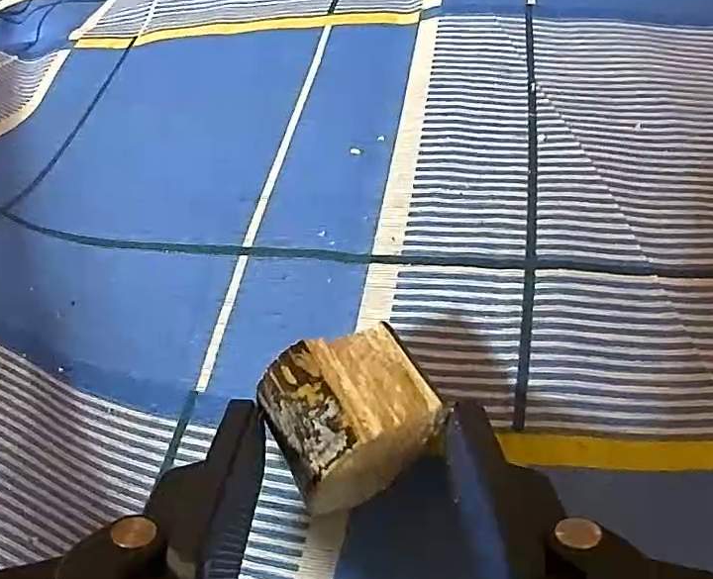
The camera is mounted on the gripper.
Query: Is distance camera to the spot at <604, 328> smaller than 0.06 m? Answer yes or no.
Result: no
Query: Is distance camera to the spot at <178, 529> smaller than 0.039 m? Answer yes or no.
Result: no
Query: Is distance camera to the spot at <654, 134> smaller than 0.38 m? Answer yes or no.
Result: yes
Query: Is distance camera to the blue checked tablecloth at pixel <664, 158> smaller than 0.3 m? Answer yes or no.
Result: yes
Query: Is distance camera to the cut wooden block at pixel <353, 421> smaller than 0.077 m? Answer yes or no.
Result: no
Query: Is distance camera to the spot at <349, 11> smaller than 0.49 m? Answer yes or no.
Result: yes
